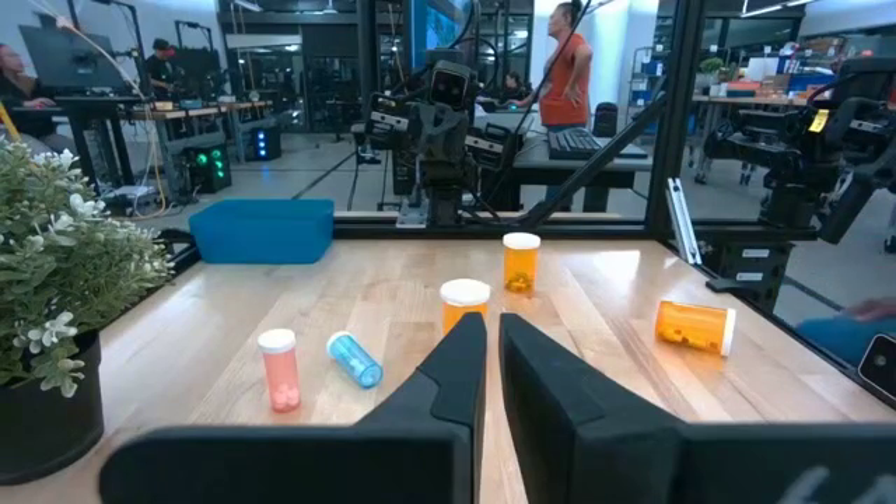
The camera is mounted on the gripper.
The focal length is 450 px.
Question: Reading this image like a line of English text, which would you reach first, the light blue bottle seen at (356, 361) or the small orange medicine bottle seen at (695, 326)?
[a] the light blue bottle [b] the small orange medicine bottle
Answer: [a] the light blue bottle

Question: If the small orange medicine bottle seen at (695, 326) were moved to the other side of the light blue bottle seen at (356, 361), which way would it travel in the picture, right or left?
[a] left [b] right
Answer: [a] left

